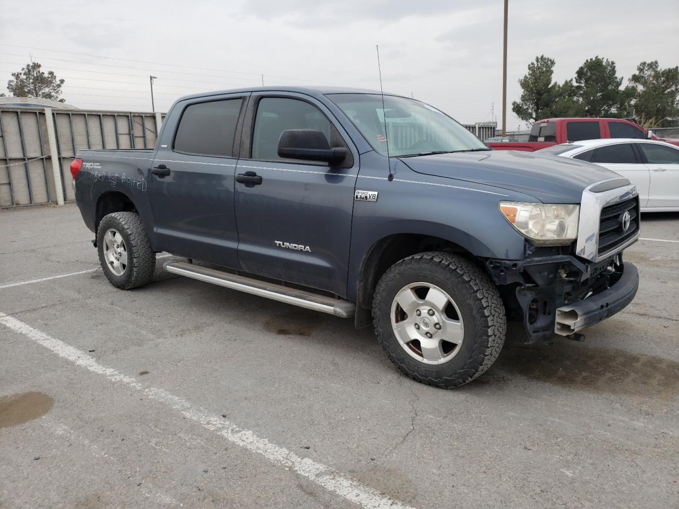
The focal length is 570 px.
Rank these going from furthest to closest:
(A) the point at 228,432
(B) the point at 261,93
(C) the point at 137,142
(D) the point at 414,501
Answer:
(C) the point at 137,142, (B) the point at 261,93, (A) the point at 228,432, (D) the point at 414,501

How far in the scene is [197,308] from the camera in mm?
5277

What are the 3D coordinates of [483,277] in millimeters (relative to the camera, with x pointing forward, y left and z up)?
(3359, -852, -133)

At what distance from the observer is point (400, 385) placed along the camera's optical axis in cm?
363

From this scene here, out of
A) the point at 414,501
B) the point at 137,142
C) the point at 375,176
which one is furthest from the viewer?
the point at 137,142

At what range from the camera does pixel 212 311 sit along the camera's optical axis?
5.19 meters

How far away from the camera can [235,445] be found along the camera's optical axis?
293 centimetres

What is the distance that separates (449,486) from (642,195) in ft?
27.8

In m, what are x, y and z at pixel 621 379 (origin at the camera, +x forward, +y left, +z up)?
(3.66, -1.82, -0.81)

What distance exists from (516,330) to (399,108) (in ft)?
6.30

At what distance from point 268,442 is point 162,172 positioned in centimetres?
298

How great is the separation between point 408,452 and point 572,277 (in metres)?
1.37

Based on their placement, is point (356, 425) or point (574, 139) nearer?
point (356, 425)

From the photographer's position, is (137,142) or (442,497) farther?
(137,142)

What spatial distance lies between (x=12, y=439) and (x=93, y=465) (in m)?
0.60

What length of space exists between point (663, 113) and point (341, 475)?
186 feet

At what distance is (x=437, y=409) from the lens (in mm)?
3311

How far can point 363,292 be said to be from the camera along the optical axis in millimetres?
3844

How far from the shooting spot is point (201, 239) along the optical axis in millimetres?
4816

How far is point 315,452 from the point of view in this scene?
113 inches

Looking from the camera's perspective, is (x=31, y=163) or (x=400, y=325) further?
(x=31, y=163)

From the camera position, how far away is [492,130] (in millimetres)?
24203

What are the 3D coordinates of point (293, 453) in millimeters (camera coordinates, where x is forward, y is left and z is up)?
(2857, 234, -1003)
